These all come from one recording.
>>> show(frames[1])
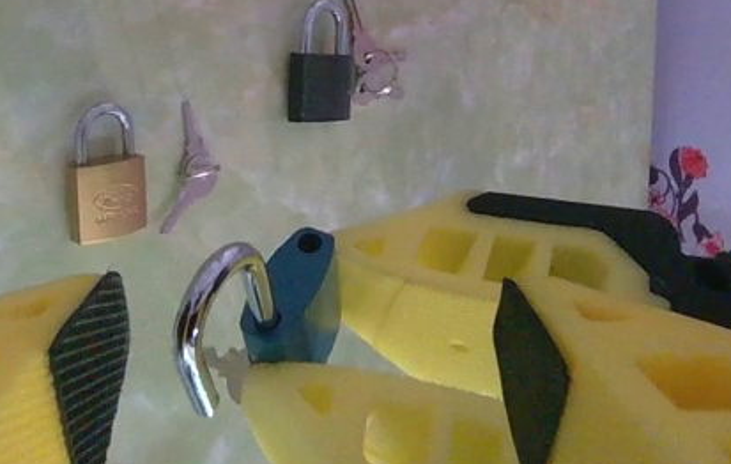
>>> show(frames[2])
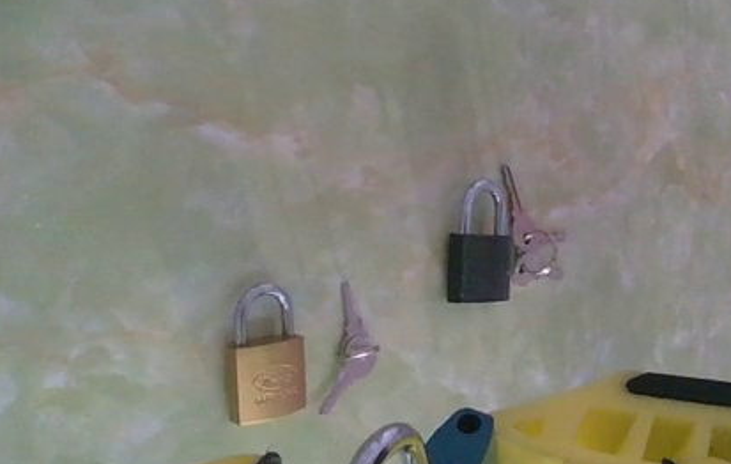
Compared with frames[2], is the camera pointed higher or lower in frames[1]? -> Lower.
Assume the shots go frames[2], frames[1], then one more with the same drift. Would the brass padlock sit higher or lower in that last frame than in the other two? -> Higher.
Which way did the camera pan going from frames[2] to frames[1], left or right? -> Right.
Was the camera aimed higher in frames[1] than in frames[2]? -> No.
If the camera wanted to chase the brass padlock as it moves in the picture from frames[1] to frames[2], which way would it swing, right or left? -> Right.
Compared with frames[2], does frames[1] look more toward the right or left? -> Right.
